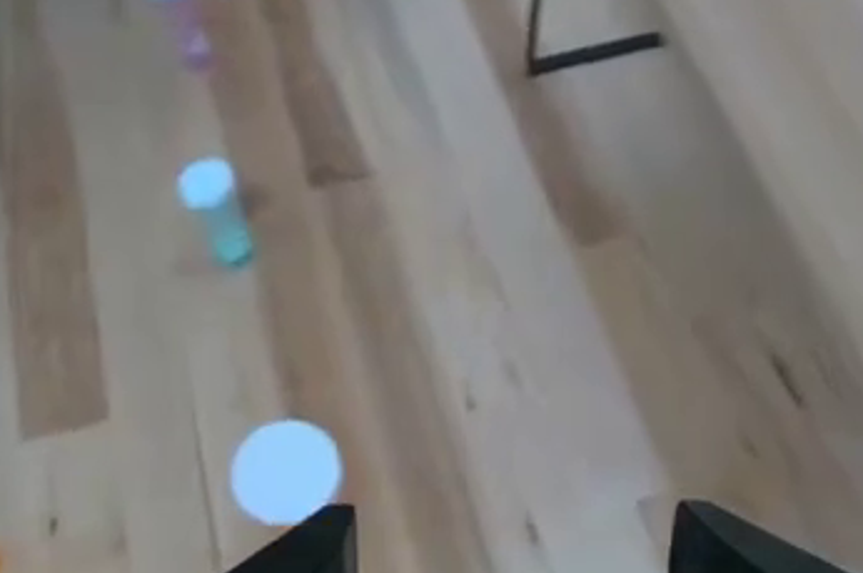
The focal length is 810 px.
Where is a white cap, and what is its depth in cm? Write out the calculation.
Position in the image: (285, 462)
Edges: (234, 497), (334, 446)
Apparent size = √((334 − 234)² + (497 − 446)²) = 112 px
Actual size ≈ 4.5 cm
Depth = focal length × actual size ÷ apparent size = 810 × 4.5 ÷ 112 = 32.5 cm
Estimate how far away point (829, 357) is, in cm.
42.6
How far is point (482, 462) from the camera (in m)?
0.405
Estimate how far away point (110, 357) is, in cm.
43.1
